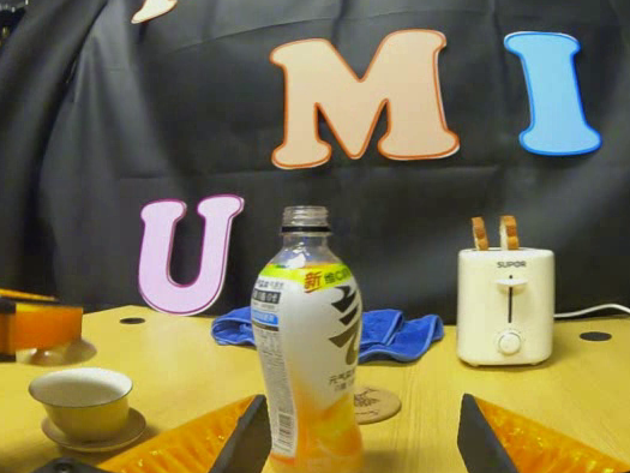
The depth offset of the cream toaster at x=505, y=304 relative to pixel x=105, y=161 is -53.8 cm.
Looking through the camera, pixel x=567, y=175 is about 54.4 cm away.
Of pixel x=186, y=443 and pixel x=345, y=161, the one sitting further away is pixel x=345, y=161.
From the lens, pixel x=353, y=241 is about 69.6 cm away.
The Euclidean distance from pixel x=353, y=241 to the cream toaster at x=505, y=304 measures 35.3 cm.
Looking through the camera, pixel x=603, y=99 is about 50.2 cm away.
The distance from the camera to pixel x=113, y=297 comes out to 88.2 cm.
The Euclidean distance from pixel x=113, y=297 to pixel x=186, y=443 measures 92.3 cm.
